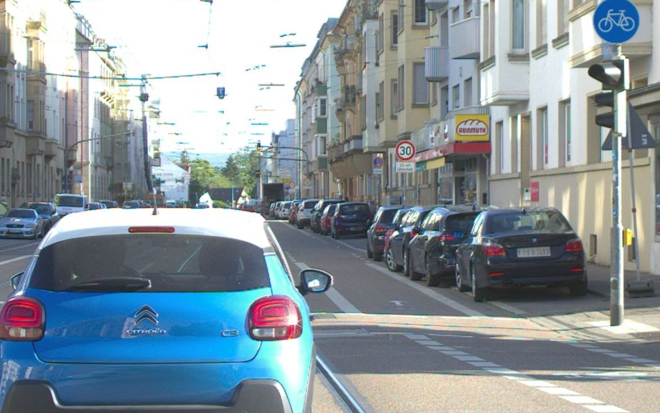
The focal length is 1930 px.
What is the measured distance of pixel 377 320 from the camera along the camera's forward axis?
25.7 meters

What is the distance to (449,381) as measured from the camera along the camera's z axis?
17.0 metres

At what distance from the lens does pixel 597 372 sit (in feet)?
60.4

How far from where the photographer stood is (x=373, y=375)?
57.1 feet

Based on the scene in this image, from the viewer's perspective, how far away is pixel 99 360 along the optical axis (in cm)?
925

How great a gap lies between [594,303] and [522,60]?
884 inches

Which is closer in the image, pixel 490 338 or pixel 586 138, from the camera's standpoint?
pixel 490 338

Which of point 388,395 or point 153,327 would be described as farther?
point 388,395

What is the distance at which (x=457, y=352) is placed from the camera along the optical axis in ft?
67.3

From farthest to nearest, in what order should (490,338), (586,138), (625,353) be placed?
(586,138) > (490,338) > (625,353)

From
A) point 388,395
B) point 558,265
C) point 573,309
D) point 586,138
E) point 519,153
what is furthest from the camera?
point 519,153

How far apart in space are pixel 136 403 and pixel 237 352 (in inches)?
21.9

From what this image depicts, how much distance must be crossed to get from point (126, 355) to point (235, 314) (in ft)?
1.85

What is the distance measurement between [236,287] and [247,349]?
1.17ft

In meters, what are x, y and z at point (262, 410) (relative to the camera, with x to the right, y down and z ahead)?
(-0.33, 0.97, 9.26)

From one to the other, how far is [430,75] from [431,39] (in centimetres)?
144

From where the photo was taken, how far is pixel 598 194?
44.0 metres

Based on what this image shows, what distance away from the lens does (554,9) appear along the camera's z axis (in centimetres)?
5054

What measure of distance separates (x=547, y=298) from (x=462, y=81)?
4157 cm

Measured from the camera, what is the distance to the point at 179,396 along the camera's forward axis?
9.26 m

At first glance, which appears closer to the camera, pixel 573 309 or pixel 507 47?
pixel 573 309

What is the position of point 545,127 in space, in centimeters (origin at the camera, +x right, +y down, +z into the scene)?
(590, -214, 5303)

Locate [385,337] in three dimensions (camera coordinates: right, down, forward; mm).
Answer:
(633, 1499, 22312)
